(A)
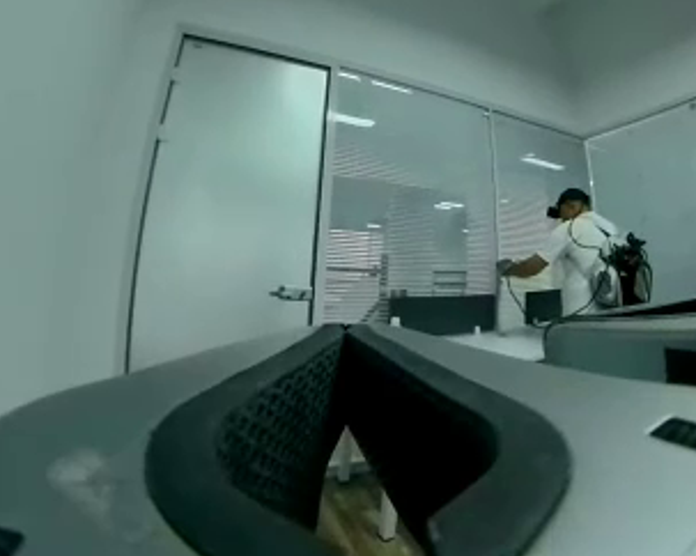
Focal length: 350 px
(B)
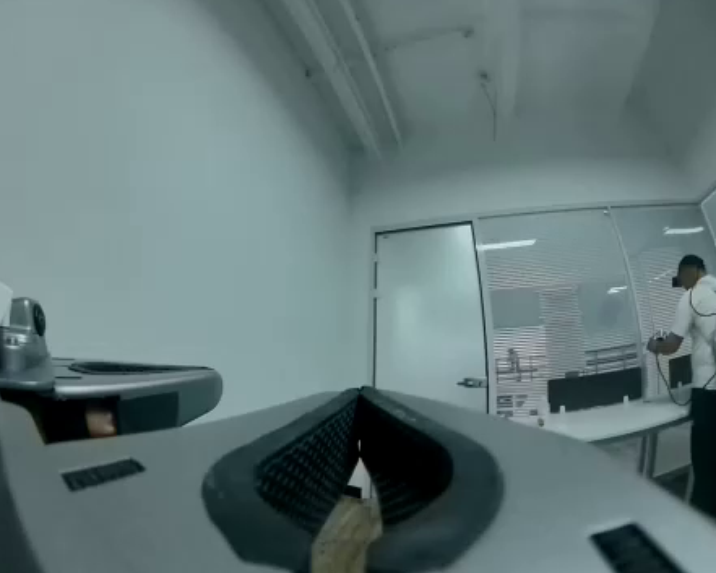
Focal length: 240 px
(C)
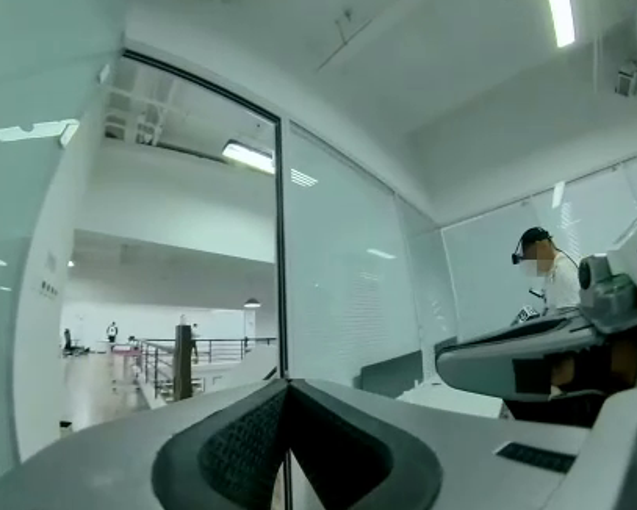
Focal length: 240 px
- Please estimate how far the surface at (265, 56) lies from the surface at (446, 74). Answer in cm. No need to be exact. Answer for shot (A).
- Around 128 centimeters
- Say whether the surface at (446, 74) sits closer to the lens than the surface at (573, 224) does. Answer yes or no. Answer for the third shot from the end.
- No
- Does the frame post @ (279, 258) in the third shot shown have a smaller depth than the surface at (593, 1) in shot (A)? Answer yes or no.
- Yes
